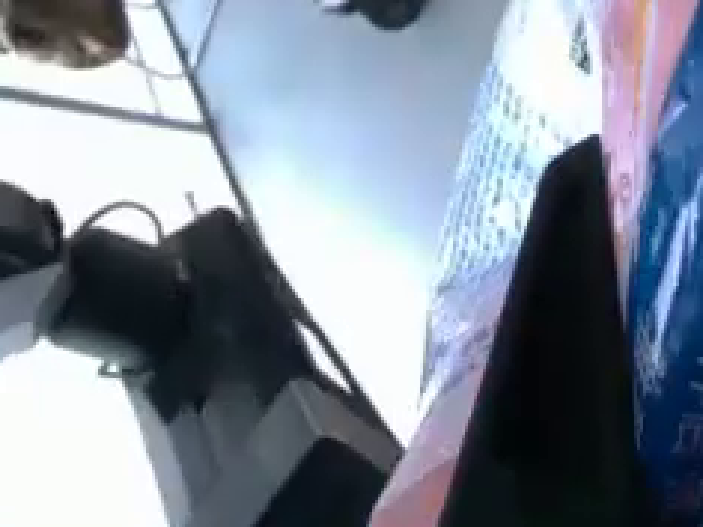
Q: How far is the spot at [186, 90] from the spot at [439, 4], in m? Number only.
A: 1.31
Q: checking depth order, the spot at [347, 308] or the spot at [31, 40] nearer the camera?
A: spot at [347, 308]
Q: Does the spot at [186, 90] lie beyond 2 metres of the camera? Answer yes or no.
A: yes
Q: I need to know which of the spot at [385, 144] and the spot at [120, 102] is farther from the camera.
A: spot at [120, 102]
Q: Which is further into the scene, the spot at [439, 4] or the spot at [13, 218]?
A: spot at [439, 4]
Q: How far apart are the spot at [120, 102] and the spot at [347, 308] in real space, point to point, in m? Number only.
A: 1.23
